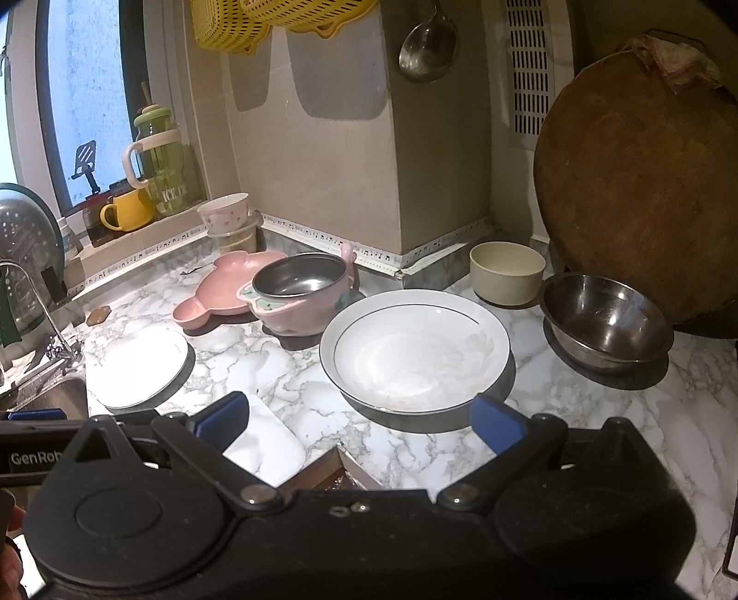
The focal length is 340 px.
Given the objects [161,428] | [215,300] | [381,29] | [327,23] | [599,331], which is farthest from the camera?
[215,300]

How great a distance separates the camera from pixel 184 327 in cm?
45.9

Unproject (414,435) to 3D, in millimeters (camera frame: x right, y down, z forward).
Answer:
(47, 111, 299)

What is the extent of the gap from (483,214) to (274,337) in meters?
0.395

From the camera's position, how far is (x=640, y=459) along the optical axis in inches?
2.33

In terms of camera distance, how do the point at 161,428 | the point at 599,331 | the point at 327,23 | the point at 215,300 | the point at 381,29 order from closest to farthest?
the point at 161,428, the point at 381,29, the point at 327,23, the point at 599,331, the point at 215,300

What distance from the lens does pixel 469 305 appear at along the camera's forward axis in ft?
1.344

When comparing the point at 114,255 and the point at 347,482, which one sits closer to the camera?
the point at 347,482

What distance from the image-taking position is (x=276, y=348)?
427mm

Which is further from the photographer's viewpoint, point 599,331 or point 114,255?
point 114,255

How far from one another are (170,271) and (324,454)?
0.585 metres

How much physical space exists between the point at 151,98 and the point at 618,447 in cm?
91.2

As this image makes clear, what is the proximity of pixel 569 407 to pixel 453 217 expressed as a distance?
0.317 m

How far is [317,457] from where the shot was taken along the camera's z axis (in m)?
0.287

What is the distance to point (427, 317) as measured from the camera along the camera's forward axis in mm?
423

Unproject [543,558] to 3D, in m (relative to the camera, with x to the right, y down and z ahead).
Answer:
(0.027, 0.037, 0.037)

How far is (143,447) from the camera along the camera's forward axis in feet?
0.245

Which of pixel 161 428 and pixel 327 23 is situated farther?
pixel 327 23

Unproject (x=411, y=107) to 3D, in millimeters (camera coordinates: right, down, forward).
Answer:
(57, -245, 355)

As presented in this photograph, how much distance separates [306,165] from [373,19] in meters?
0.261

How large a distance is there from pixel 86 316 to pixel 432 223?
0.699 m

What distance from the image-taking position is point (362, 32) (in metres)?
0.301

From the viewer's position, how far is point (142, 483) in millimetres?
51
